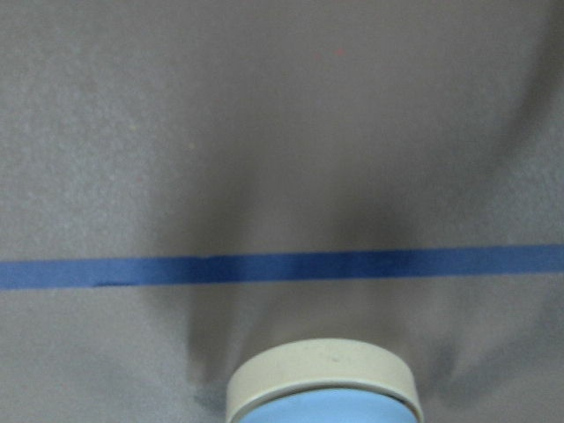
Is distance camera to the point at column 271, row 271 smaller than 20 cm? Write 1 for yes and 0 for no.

1

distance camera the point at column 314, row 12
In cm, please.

7.3 cm

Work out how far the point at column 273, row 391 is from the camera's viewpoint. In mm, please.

118 mm

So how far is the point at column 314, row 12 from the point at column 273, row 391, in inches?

3.9 in

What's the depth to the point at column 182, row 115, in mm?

84 mm

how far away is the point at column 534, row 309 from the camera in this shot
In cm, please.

12.2 cm

